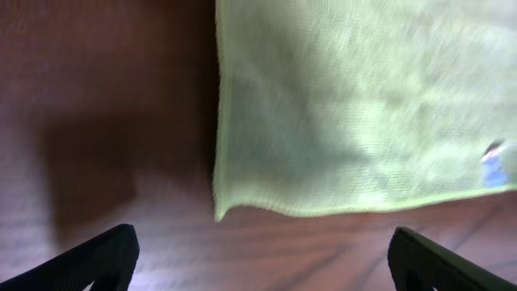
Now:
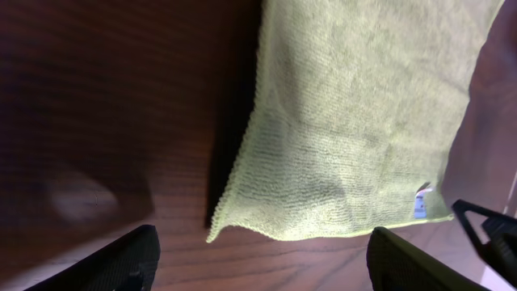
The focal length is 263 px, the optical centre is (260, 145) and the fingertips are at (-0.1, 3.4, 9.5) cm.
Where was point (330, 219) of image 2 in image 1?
[358, 191]
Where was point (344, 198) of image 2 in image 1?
[373, 167]
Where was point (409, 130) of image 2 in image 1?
[447, 84]
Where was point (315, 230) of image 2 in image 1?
[339, 204]
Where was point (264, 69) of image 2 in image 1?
[223, 36]
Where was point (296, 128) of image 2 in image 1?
[286, 98]
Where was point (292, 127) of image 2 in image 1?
[280, 97]
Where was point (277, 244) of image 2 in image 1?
[302, 224]
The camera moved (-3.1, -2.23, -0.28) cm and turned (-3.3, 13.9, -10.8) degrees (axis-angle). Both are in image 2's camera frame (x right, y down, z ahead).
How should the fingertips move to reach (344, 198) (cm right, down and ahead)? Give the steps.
Match in image 1: (373, 167)
Lens distortion: small
Corrected for the turn = (373, 167) rotated by (3.3, -13.9, 10.8) degrees = (299, 164)
Shift in x = 299 - 344 = -45 px
Pixels from centre = 299 - 260 = 39 px
Depth = (focal length * move right - pixels from centre * move ahead) / shift = (263 * (-3.1) - 39 * (-0.28)) / (-45) = (-815.3 - (-10.92)) / (-45) = -804.38 / (-45) = 17.9 cm
Right of the camera = (x - centre x) * depth / focal length = (344 - 260) * 17.9 / 263 = 5.7 cm
Down from the camera = (y - centre y) * depth / focal length = (198 - 145) * 17.9 / 263 = 3.6 cm
Offset = (right, down, depth) - fingertips = (5.7, 3.6, 17.9) - (-0.1, 3.4, 9.5) = (5.8, 0.2, 8.4) cm
Between the fingers? no
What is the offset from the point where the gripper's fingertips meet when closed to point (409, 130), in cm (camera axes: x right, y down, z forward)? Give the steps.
Match in image 1: (447, 84)
Lens distortion: small
Corrected for the turn = (447, 84) rotated by (3.3, -13.9, 10.8) degrees = (373, 103)
Shift in x = 373 - 409 = -36 px
Pixels from centre = 373 - 260 = 113 px
Depth = (focal length * move right - pixels from centre * move ahead) / shift = (263 * (-3.1) - 113 * (-0.28)) / (-36) = (-815.3 - (-31.64)) / (-36) = -783.66 / (-36) = 21.8 cm
Right of the camera: about 12.5 cm
Down from the camera: about -1.3 cm
Offset = (right, down, depth) - fingertips = (12.5, -1.3, 21.8) - (-0.1, 3.4, 9.5) = (12.6, -4.7, 12.3) cm
Between the fingers? no
